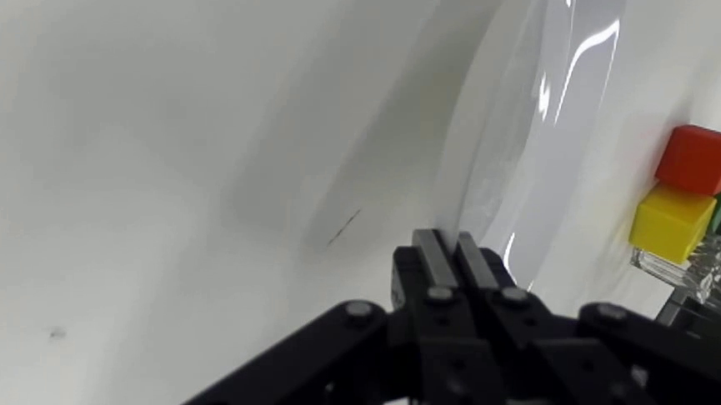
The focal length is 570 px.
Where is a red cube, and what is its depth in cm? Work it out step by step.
Location: (701, 156)
Edge pixels: (689, 191), (710, 130)
Size in the image = √((710 − 689)² + (191 − 130)²) = 65 px
True size ≈ 5.6 cm
Depth = focal length × true size / size in the image = 570 × 5.6 / 65 = 49.1 cm
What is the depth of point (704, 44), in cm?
48.0
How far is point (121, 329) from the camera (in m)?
0.179
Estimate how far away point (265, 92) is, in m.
0.180
